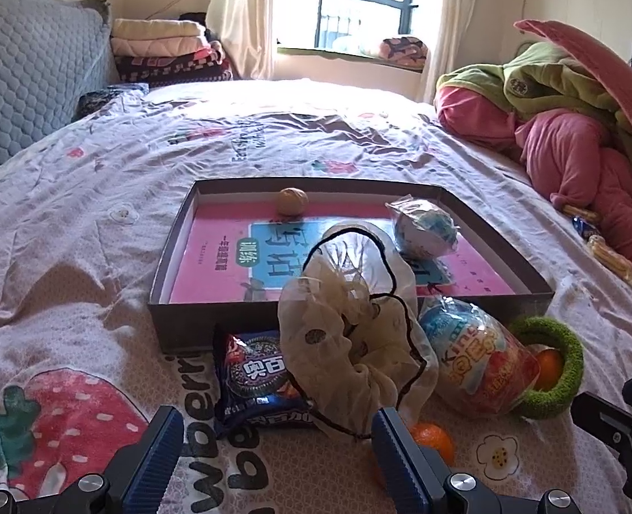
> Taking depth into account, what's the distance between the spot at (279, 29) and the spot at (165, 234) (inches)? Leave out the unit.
129.4
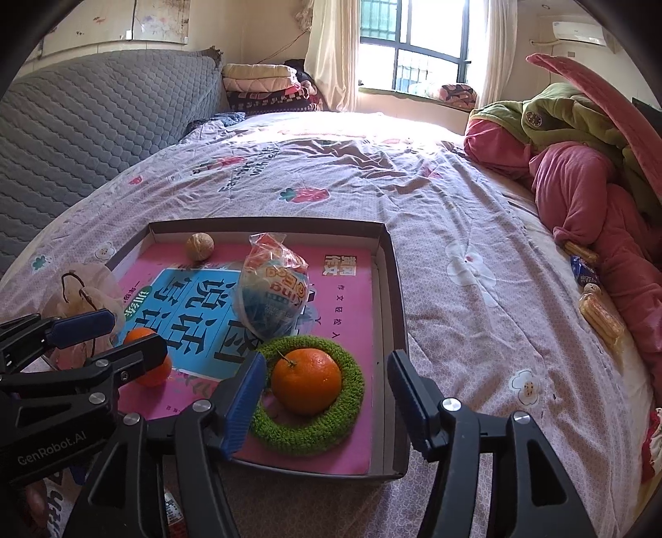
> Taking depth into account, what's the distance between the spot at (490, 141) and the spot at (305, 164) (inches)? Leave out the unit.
23.7
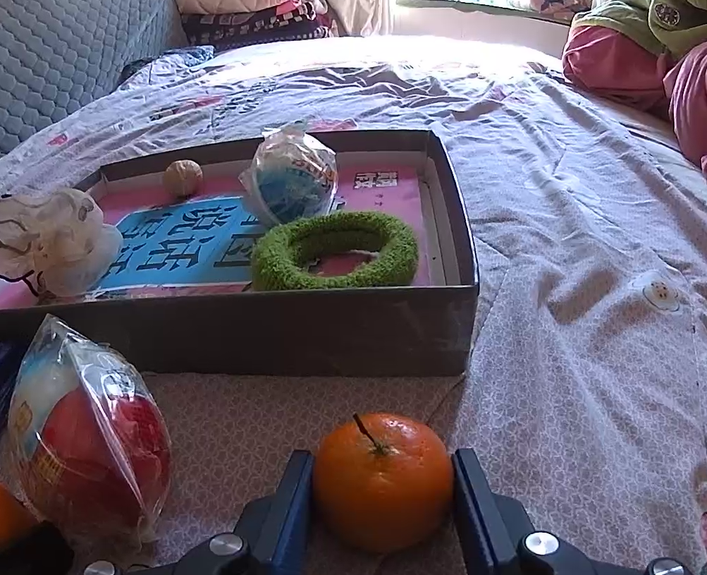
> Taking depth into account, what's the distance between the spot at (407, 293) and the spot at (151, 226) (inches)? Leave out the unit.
8.7
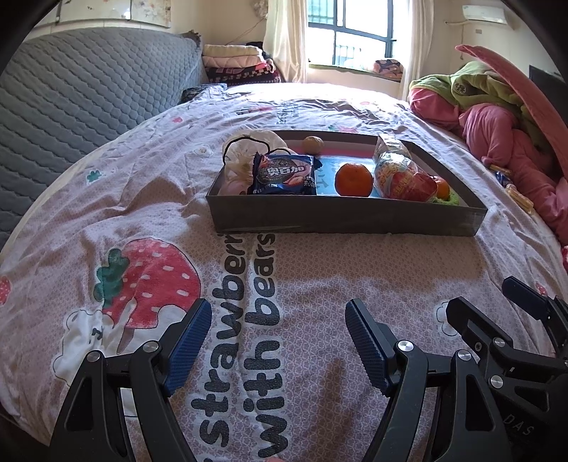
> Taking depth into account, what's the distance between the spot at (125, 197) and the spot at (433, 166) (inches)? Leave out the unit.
18.6
